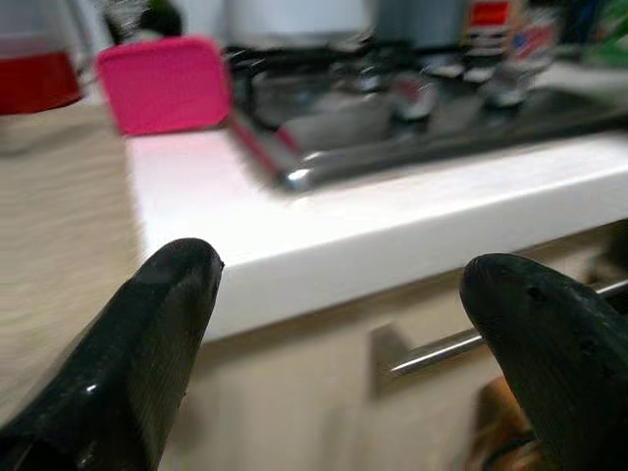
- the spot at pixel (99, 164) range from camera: 27.1 cm
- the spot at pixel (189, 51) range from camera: 30.3 cm
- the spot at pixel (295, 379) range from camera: 23.5 cm
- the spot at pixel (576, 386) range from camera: 6.4 cm
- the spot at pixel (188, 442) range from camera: 22.6 cm
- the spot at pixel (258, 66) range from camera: 34.1 cm
